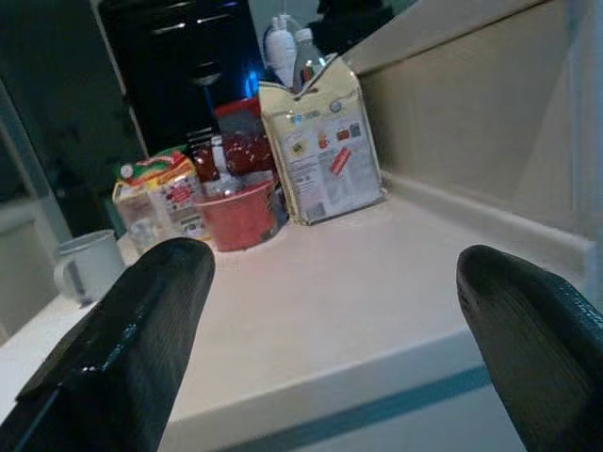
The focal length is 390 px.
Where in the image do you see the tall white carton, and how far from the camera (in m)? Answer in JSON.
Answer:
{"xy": [322, 145], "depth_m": 0.556}

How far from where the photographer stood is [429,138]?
0.463 metres

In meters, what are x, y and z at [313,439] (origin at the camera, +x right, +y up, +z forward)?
(0.006, -0.157, 0.284)

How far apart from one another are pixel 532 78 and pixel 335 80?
0.328 m

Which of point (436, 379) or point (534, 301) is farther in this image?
point (436, 379)

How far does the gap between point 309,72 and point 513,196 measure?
390mm

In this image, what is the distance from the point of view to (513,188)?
0.332 m

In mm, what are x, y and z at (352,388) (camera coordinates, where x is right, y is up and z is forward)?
(33, -111, 264)

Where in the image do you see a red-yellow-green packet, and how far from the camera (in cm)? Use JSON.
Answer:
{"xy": [155, 193], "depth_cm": 62.7}

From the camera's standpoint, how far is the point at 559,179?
278 mm

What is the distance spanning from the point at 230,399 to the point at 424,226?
0.300 m

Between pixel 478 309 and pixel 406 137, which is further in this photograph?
pixel 406 137

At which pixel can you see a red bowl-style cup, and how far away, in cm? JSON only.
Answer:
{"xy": [236, 212], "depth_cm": 54.1}

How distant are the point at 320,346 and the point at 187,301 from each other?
22.5cm

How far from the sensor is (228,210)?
539 millimetres

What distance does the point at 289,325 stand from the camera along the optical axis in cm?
33.2

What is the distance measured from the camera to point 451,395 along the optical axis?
0.964 feet

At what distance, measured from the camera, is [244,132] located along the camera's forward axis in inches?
25.63

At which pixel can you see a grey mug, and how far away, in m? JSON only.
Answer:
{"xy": [89, 265], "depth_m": 0.504}

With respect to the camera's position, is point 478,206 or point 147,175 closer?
point 478,206

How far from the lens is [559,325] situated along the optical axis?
0.065m
